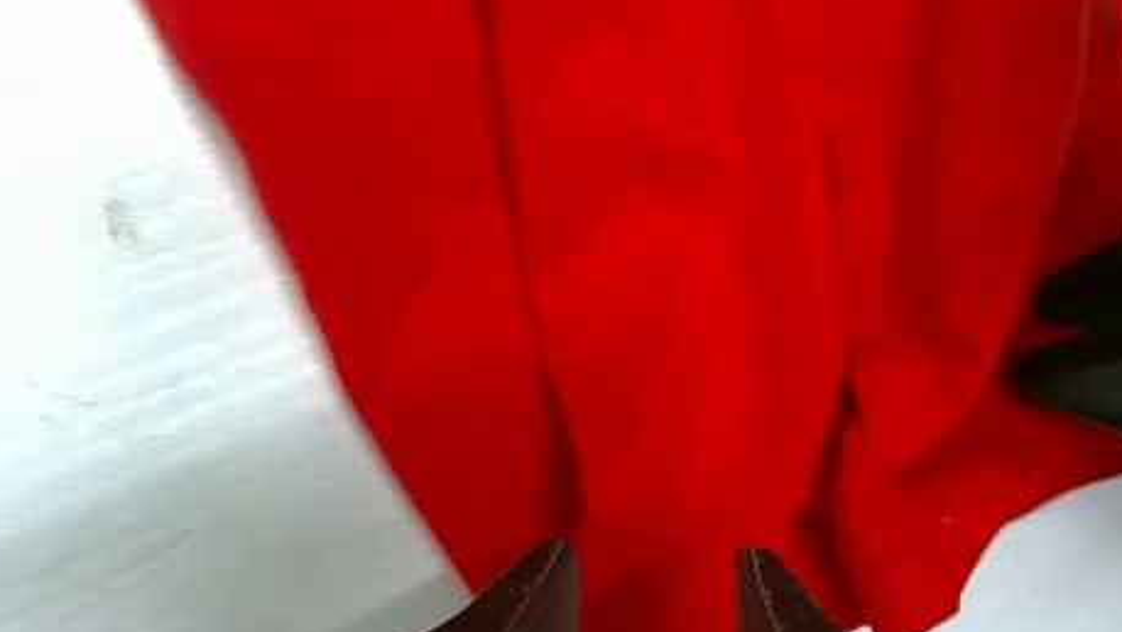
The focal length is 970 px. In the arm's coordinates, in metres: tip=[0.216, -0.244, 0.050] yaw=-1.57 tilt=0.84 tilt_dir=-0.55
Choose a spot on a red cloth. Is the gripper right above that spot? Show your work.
Red cloth: pixel (674, 180)
Where the gripper would land: (558, 513)
Offset right in the picture ≈ 0.025 m
Offset up in the picture ≈ 0.061 m
Picture right, in the arm's axes = (cos(yaw), sin(yaw)) = (cos(-1.57), sin(-1.57)) = (0.001, -1.000)
Picture up, in the arm's axes = (-sin(yaw), cos(yaw)) = (1.000, 0.001)
Move = offset right × picture right + offset up × picture up = 0.025 × (0.001, -1.000) + 0.061 × (1.000, 0.001) = (0.061, -0.025) m
Goal = tip + move = (0.216, -0.244) + (0.061, -0.025) = (0.277, -0.269) m
Distance to move = √(0.061² + (-0.025)²) = 0.066 m
Lined up (within 0.02 m)? 0.066 ≥ 0.02, so no
